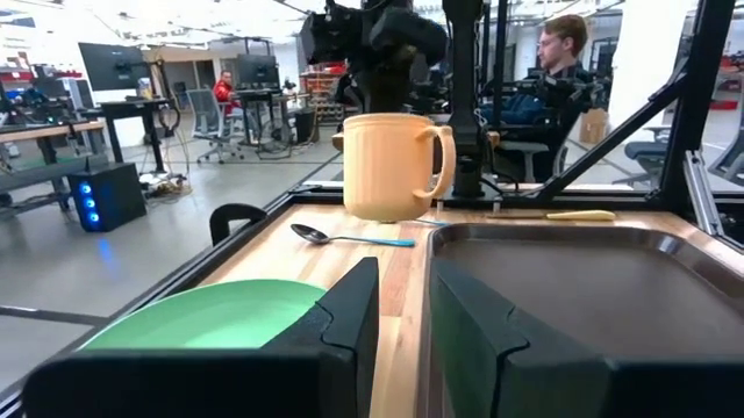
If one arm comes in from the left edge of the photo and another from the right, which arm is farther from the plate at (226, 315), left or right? right
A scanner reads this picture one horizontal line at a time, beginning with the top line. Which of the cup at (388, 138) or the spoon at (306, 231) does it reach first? the cup
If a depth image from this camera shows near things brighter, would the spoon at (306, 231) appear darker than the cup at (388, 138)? yes
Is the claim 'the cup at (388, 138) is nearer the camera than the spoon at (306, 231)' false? no
